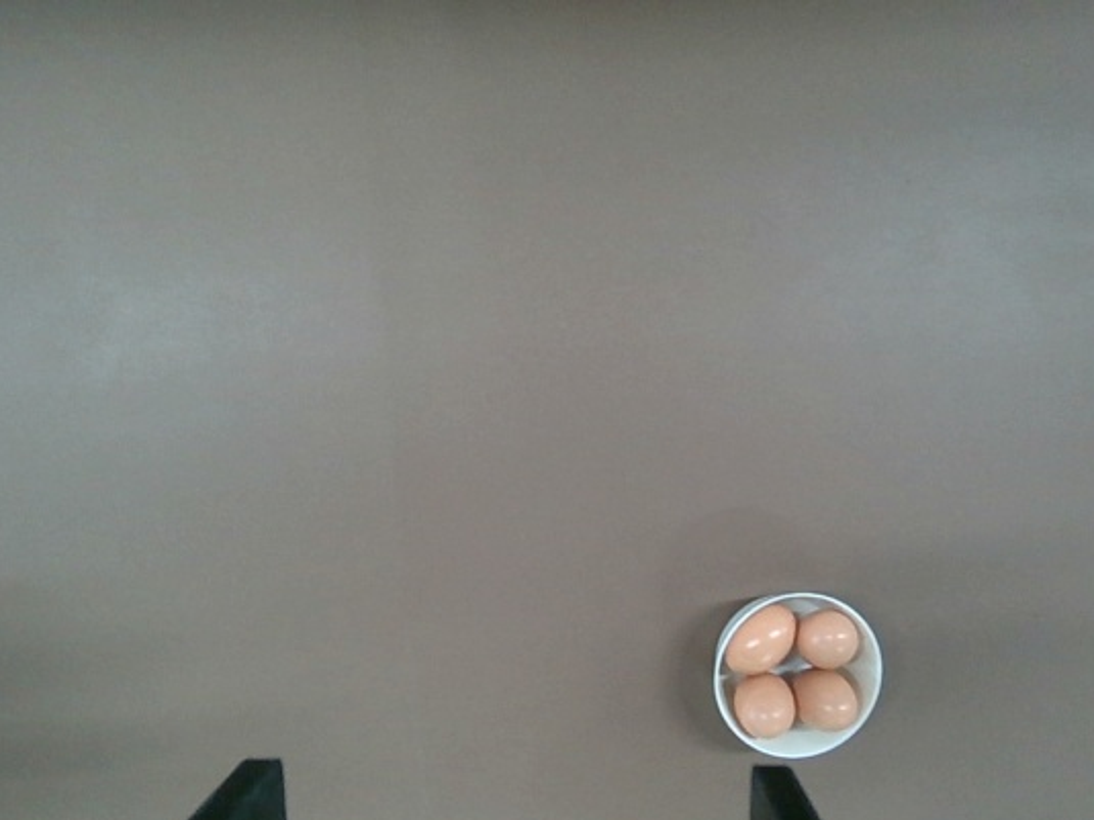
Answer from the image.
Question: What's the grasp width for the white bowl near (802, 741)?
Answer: Something like 4.6 inches.

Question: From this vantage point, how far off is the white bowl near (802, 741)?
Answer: About 21.9 inches from the camera.

